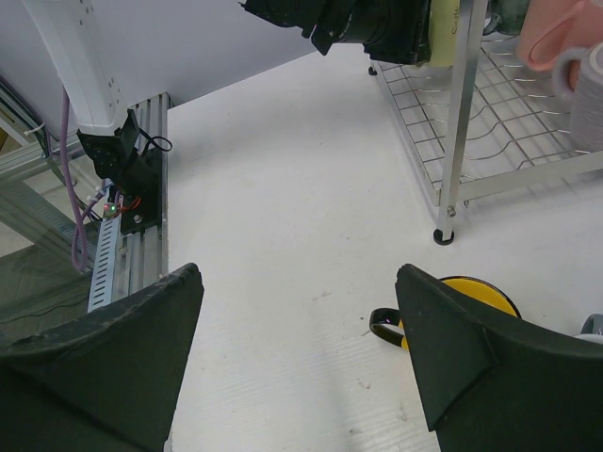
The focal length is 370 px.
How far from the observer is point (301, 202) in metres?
0.530

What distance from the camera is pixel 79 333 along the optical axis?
7.8cm

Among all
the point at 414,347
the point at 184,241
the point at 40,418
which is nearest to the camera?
the point at 40,418

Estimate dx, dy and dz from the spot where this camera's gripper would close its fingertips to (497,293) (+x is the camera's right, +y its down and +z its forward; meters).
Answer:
(0.162, 0.036, 0.150)

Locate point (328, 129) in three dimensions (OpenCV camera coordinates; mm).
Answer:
(42, -165, 611)

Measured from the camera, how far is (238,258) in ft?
1.640

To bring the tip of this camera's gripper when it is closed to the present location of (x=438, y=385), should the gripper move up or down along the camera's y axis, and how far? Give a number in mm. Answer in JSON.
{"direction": "down", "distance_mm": 28}

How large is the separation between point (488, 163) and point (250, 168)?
13.99 inches

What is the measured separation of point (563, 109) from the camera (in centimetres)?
50.2

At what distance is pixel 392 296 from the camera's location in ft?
1.351

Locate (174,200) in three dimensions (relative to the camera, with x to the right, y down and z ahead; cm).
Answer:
(-21.3, -4.7, 60.9)

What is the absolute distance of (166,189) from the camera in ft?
2.067

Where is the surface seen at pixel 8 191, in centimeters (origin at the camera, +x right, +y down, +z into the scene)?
(-72.1, -9.1, 88.9)

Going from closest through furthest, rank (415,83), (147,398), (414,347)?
(147,398) < (414,347) < (415,83)

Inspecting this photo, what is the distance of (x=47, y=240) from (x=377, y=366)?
3.567 feet

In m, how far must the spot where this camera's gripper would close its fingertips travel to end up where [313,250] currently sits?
0.326

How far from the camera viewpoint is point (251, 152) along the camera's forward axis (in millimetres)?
630

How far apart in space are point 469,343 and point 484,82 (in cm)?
60.9

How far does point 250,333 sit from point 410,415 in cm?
19.2

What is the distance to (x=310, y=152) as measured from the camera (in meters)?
0.589

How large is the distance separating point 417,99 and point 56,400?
628 millimetres

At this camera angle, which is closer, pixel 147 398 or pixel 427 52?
pixel 147 398

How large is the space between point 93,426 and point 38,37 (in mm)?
883

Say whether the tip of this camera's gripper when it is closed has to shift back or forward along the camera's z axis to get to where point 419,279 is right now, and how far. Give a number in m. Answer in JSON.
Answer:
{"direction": "back", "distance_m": 0.026}

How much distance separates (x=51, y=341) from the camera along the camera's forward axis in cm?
7.2

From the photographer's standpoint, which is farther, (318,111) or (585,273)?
(318,111)

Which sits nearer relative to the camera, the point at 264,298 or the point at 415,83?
the point at 264,298
